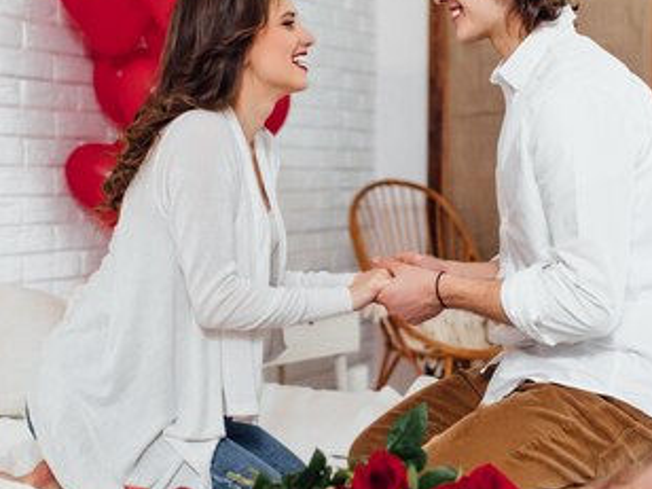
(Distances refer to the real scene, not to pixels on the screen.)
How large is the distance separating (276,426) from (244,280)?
702 mm

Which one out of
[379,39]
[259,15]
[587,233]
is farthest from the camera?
[379,39]

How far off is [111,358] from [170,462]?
195 millimetres

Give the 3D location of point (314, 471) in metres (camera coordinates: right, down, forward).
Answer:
(-0.01, 0.25, 1.44)

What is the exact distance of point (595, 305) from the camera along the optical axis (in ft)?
6.33

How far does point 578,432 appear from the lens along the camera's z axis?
1.96 meters

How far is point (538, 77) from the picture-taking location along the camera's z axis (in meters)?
2.08

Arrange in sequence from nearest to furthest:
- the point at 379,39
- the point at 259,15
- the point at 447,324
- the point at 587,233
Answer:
the point at 587,233
the point at 259,15
the point at 447,324
the point at 379,39

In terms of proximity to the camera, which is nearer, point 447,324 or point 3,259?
point 3,259

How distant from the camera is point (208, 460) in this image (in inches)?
84.7

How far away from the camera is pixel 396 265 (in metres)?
2.34

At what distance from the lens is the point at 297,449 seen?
2587mm

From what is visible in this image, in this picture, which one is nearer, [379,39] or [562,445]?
[562,445]

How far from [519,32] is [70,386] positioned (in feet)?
3.13

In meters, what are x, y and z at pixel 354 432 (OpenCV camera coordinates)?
(0.06, 0.39, 2.69)

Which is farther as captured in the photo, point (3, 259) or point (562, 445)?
point (3, 259)

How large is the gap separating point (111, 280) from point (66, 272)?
1.24 metres

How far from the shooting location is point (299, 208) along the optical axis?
4.51 metres

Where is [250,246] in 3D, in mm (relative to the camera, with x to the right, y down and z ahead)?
(-127, 4, 2236)

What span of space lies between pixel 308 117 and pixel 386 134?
21.7 inches

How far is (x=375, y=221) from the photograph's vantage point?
4.86m

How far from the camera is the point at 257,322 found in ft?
7.11

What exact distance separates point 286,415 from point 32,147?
0.97 metres
